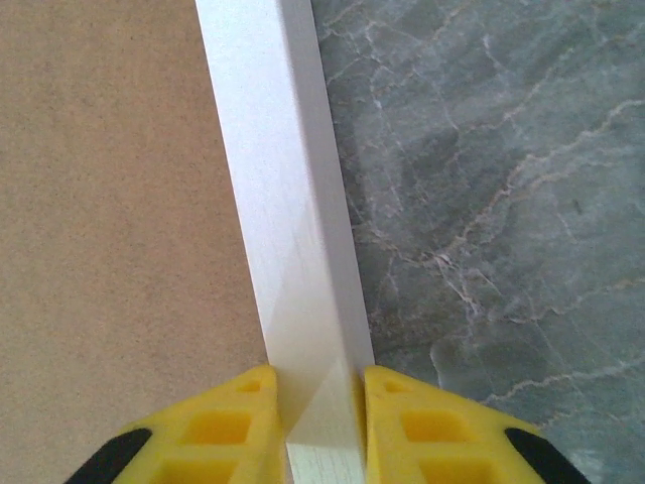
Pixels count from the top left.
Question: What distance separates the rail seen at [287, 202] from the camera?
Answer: About 0.08 m.

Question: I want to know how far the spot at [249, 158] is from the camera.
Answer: About 0.08 m.

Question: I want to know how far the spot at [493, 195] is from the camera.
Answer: About 0.09 m.

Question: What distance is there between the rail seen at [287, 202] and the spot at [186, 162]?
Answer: About 0.05 m.

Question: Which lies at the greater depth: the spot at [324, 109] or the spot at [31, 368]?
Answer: The spot at [31, 368].

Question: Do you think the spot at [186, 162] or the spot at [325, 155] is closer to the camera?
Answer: The spot at [325, 155].

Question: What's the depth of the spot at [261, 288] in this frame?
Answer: About 0.09 m.

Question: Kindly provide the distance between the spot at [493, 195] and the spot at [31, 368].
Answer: About 0.17 m.

